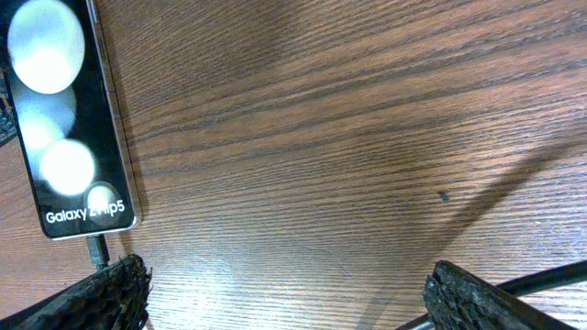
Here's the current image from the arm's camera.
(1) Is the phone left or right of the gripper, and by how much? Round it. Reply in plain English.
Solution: From here, 0.15 m left.
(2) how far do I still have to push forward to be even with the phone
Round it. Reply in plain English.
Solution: 0.12 m forward.
